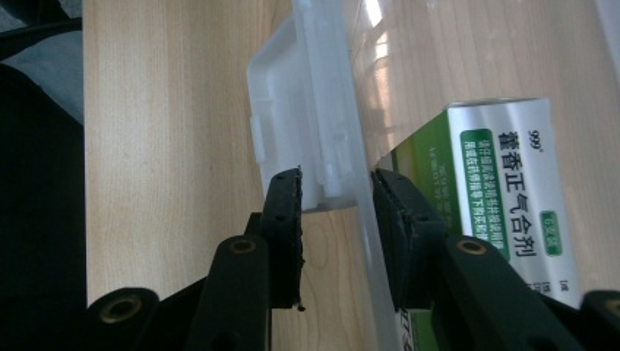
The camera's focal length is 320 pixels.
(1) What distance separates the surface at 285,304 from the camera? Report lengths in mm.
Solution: The camera depth at the surface at 285,304 is 78 millimetres.
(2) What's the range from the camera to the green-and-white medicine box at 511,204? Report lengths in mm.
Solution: The distance between the lens and the green-and-white medicine box at 511,204 is 86 millimetres.
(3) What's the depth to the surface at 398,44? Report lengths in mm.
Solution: The surface at 398,44 is at a depth of 191 millimetres.
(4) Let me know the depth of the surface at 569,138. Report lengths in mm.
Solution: The distance from the camera to the surface at 569,138 comes out to 181 millimetres.
